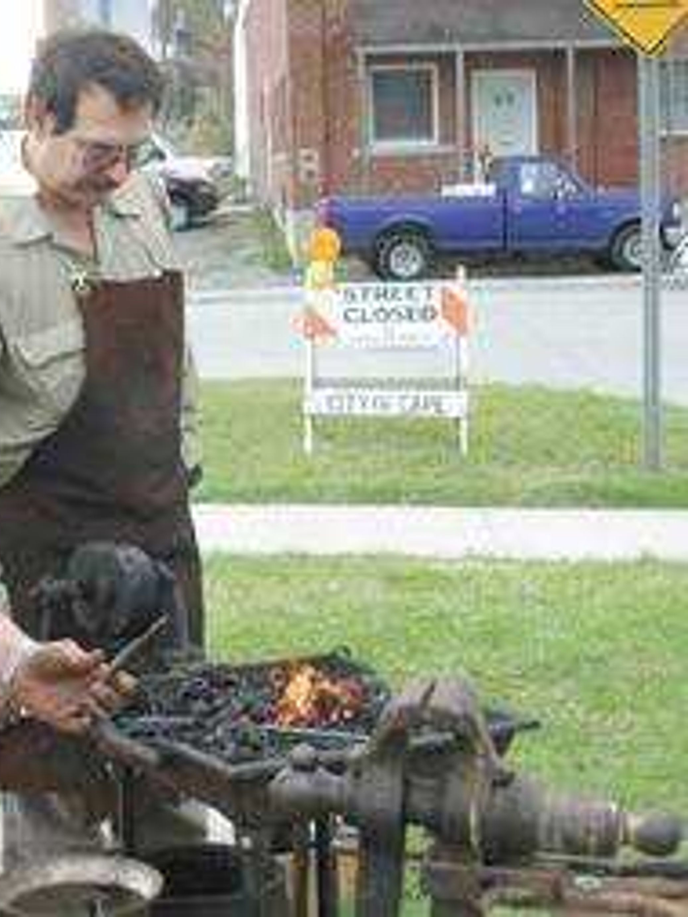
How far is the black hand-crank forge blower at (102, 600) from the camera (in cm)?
365.2
